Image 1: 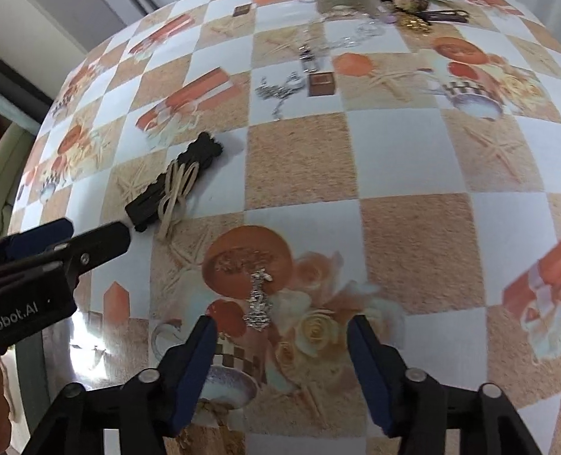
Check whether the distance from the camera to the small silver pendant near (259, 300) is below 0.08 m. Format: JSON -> {"answer": false}
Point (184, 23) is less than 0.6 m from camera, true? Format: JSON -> {"answer": true}
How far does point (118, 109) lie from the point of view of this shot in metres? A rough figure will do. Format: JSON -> {"answer_m": 0.24}
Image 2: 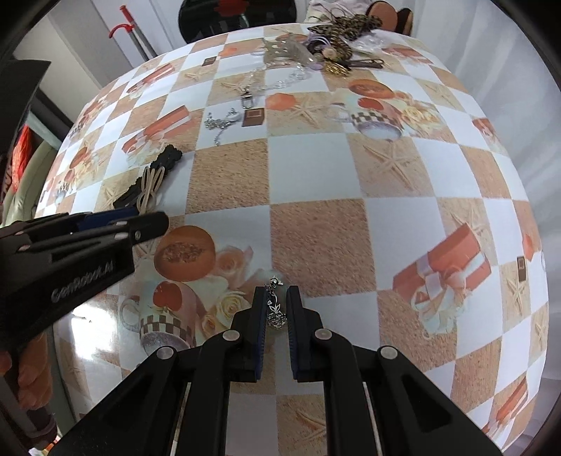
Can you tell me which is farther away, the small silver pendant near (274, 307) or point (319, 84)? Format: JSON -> {"answer": "point (319, 84)"}
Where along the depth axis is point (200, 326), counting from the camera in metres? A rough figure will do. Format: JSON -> {"answer_m": 0.13}
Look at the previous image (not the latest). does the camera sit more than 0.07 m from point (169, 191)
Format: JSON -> {"answer": true}
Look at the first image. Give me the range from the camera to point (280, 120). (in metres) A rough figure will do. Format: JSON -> {"answer_m": 0.18}
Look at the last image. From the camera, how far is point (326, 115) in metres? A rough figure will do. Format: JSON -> {"answer_m": 0.17}
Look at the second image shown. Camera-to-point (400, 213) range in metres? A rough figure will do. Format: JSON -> {"answer_m": 0.14}
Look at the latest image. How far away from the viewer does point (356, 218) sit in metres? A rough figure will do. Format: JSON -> {"answer_m": 0.14}
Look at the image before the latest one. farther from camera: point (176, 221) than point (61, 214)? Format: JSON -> {"answer": false}
